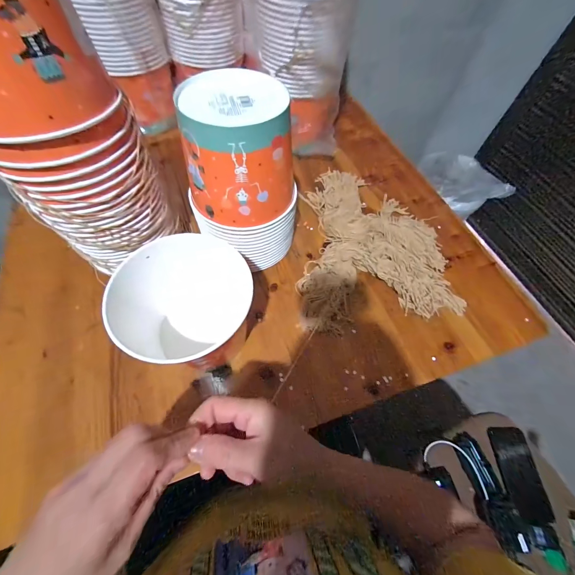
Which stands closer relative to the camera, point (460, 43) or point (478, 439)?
point (478, 439)

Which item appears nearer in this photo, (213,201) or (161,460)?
(161,460)

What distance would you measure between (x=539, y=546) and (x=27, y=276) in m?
1.049

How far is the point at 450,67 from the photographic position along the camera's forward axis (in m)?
1.000

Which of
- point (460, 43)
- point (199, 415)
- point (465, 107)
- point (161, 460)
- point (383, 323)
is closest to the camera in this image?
point (161, 460)

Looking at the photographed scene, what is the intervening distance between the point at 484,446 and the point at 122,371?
2.469 ft

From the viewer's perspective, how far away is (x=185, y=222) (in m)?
0.529

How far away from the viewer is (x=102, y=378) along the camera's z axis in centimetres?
38.9

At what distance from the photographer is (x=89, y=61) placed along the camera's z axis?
273 mm

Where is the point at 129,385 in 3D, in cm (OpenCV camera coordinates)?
(-22.5, 14.0, 38.7)

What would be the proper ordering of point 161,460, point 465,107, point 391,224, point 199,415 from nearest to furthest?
1. point 161,460
2. point 199,415
3. point 391,224
4. point 465,107

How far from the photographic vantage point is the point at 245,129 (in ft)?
0.937

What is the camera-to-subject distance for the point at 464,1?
0.868 metres

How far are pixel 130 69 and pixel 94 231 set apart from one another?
15.04 inches

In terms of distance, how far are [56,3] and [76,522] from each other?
39.8 cm

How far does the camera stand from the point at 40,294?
1.441 ft

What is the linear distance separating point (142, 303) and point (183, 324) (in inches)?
2.76

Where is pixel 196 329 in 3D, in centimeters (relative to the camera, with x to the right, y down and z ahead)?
(-14.2, 6.5, 42.0)

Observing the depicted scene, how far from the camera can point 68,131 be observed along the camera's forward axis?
0.268 m

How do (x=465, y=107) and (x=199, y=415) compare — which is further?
(x=465, y=107)

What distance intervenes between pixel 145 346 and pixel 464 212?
120.6 cm

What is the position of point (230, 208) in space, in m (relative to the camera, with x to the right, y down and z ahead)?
(-0.075, -0.104, 0.359)

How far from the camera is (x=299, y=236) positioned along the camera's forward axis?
525 millimetres
